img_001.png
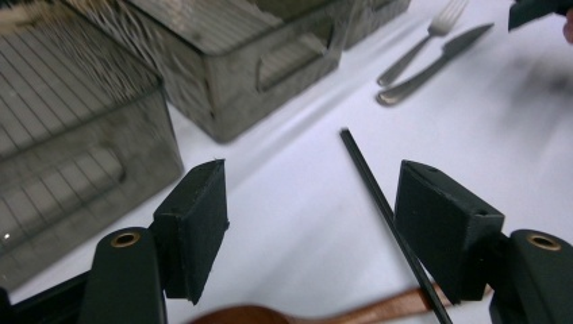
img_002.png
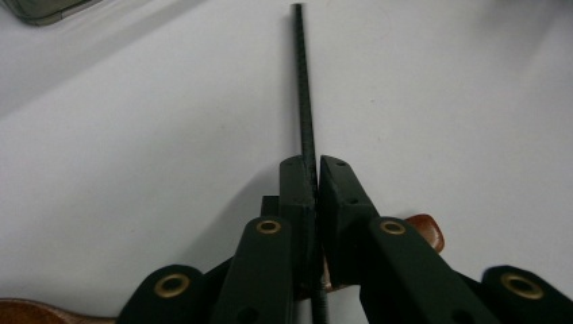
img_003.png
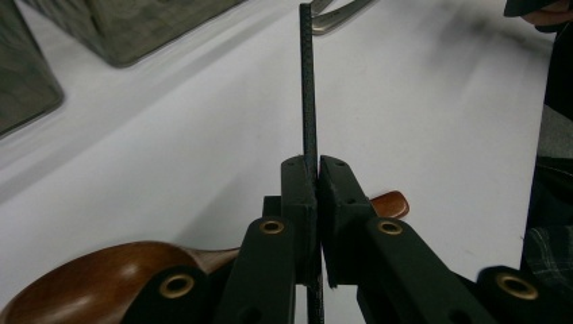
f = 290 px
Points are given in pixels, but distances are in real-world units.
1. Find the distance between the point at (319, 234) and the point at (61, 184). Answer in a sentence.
The distance of the point at (319, 234) from the point at (61, 184) is about 129mm.
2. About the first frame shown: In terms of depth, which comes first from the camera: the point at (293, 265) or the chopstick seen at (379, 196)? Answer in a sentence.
When the point at (293, 265) and the chopstick seen at (379, 196) are compared by distance to the camera, the closer is the point at (293, 265).
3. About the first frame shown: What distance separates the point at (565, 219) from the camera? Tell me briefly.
The depth of the point at (565, 219) is 207mm.
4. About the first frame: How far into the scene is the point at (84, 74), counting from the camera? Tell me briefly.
The scene depth at the point at (84, 74) is 249mm.
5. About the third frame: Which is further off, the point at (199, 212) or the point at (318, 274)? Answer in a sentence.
Of the point at (199, 212) and the point at (318, 274), the one with the larger depth is the point at (199, 212).
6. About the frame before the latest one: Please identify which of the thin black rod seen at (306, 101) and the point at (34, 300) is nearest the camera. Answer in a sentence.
Depth-wise, of the thin black rod seen at (306, 101) and the point at (34, 300), the nearer is the point at (34, 300).
